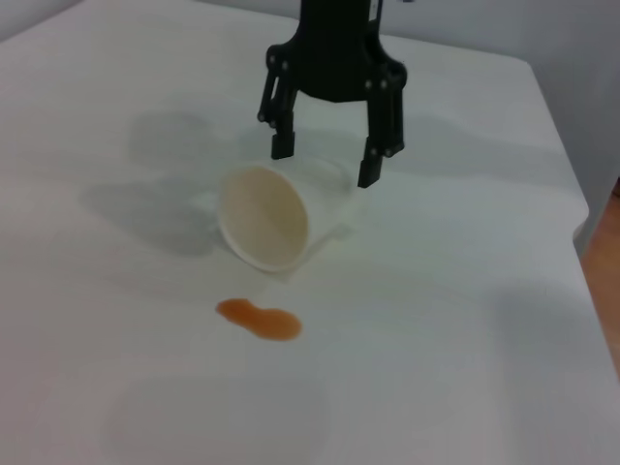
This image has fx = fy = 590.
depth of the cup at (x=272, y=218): 39.4 cm.
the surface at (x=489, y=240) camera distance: 44.3 cm.
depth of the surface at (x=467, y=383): 32.6 cm.
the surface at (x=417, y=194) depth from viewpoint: 48.6 cm.
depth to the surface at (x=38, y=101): 53.4 cm.
